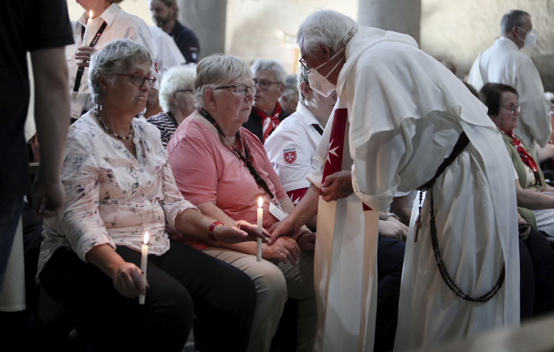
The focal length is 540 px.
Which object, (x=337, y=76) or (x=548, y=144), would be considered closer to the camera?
(x=337, y=76)

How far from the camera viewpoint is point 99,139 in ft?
7.19

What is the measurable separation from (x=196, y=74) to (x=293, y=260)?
1.13m

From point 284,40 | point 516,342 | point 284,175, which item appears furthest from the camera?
point 284,40

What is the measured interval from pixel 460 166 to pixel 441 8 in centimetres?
745

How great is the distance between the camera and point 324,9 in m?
2.55

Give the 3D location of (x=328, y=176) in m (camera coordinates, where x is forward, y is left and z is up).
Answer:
(2.56, -0.24, 0.00)

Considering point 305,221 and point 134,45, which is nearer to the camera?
point 134,45

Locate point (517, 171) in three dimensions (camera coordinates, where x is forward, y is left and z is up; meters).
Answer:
(3.84, -1.69, 0.03)

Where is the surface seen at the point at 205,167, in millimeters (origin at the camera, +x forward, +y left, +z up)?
(2674, 352, 41)

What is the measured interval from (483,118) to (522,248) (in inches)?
46.4

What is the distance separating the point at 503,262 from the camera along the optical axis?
227 cm

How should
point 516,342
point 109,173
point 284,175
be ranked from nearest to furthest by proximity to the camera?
1. point 516,342
2. point 109,173
3. point 284,175

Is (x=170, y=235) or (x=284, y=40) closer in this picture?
(x=170, y=235)

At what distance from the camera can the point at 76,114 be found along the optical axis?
274 centimetres

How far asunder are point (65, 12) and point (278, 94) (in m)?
3.26

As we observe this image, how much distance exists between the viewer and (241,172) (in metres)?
2.82

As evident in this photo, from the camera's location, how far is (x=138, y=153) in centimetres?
234

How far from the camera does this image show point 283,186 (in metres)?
3.28

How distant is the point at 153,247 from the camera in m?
2.29

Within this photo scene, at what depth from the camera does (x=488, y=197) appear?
2230 millimetres

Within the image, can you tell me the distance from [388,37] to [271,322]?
1.37 m

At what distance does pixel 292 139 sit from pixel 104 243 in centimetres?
155
